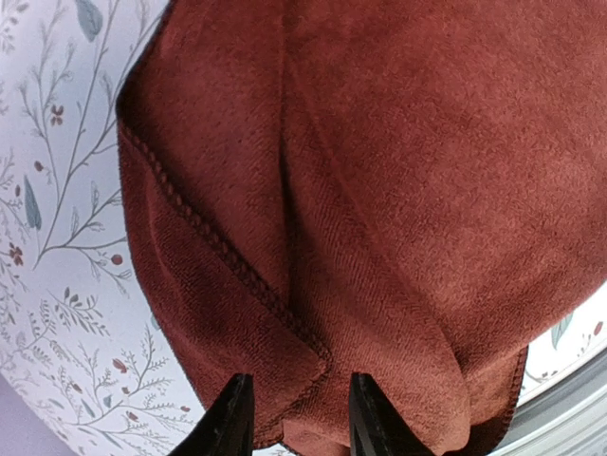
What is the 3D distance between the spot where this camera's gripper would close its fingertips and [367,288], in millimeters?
39

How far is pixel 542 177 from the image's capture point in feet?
0.322

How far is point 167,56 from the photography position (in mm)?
104

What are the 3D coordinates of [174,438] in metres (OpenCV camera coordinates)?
(-0.092, 0.156, 0.187)

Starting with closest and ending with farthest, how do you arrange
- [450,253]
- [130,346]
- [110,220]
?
[450,253], [110,220], [130,346]

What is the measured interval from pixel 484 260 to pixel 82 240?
0.187 meters

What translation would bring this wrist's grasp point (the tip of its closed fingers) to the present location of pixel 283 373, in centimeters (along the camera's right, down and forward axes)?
(-0.7, 0.5, 1.9)

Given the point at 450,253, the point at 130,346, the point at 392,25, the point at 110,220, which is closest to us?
the point at 392,25

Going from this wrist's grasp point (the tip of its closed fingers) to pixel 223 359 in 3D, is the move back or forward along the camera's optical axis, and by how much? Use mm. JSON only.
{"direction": "forward", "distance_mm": 22}

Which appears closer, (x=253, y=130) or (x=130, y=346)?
(x=253, y=130)

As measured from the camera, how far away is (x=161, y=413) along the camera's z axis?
0.178 metres

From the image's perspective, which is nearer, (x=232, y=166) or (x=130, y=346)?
(x=232, y=166)

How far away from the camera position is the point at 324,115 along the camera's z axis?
10.6 cm

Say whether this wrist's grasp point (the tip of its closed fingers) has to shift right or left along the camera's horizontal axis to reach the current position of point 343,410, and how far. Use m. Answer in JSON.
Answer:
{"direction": "right", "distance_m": 0.018}

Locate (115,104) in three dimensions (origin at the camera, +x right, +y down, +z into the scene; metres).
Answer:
(-0.074, -0.047, 0.109)

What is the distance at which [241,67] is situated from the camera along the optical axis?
3.77 inches

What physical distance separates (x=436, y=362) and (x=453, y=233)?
49 mm

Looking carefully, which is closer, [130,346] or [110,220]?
[110,220]

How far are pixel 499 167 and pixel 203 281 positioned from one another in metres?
0.116

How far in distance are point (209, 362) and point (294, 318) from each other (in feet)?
0.136

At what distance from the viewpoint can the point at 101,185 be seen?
130 millimetres

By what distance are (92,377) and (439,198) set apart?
0.244 m

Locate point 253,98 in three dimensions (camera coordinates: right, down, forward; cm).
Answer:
(-1.5, -3.9, 9.6)

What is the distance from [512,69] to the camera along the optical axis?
89mm

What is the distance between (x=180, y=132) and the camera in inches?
4.37

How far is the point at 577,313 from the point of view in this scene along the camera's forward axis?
11.3 centimetres

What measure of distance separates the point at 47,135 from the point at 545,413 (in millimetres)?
324
